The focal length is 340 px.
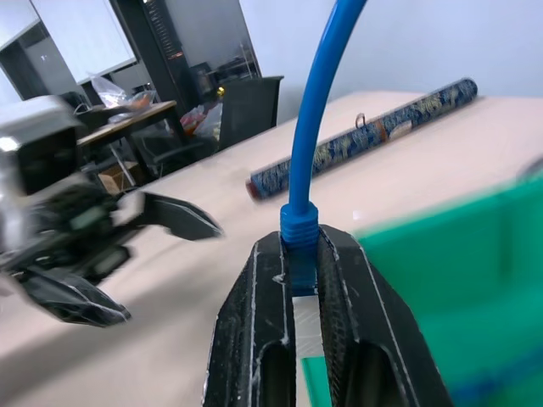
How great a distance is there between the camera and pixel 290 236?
8.8cm

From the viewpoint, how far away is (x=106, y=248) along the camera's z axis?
223 mm

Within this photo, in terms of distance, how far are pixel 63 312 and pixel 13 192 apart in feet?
0.245

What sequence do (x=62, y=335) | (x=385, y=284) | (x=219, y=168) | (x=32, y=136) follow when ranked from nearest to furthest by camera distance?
(x=385, y=284)
(x=32, y=136)
(x=62, y=335)
(x=219, y=168)

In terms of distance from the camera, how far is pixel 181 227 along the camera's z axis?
0.224 m

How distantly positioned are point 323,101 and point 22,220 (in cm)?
20.2

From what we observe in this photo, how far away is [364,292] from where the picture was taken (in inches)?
2.57

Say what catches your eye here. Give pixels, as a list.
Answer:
- white coupler (307, 326)

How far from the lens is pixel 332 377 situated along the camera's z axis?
2.63 inches

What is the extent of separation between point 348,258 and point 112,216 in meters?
0.196

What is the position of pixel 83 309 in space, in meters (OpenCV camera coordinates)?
(-0.103, 0.059, 0.188)

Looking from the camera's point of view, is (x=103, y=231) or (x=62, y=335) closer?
(x=103, y=231)

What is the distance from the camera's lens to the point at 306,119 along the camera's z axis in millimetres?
78

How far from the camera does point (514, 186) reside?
193mm

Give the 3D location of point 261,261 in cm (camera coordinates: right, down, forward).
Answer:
(-0.1, 1.3, 7.6)

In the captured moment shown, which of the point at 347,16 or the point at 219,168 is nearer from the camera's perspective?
the point at 347,16

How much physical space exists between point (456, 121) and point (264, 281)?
0.507 m

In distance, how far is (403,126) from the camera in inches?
18.61
